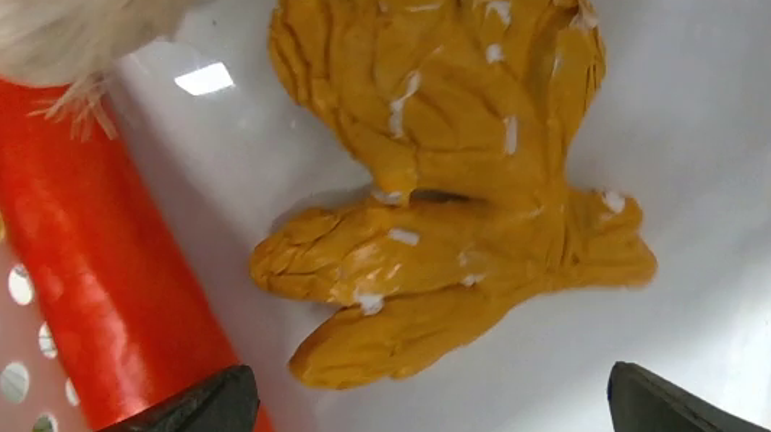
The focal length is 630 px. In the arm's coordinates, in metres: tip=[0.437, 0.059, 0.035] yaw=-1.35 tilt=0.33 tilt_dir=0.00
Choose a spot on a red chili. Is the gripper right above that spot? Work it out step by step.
Red chili: pixel (141, 340)
Spot straight below the gripper: (429, 364)
Gap right in the picture ≈ -0.063 m
Gap up in the picture ≈ 0.016 m
Picture right, in the arm's axes = (cos(yaw), sin(yaw)) = (cos(-1.35), sin(-1.35)) = (0.219, -0.976)
Picture up, in the arm's axes = (-sin(yaw), cos(yaw)) = (0.976, 0.219)
Move = gap right * picture right + gap up * picture up = -0.063 * (0.219, -0.976) + 0.016 * (0.976, 0.219) = (0.002, 0.065) m
New position = tip + move = (0.437, 0.059) + (0.002, 0.065) = (0.439, 0.124) m
Distance to move = sqrt(0.002^2 + 0.065^2) = 0.065 m
Lined up (within 0.02 m)? 0.065 >= 0.02, so no
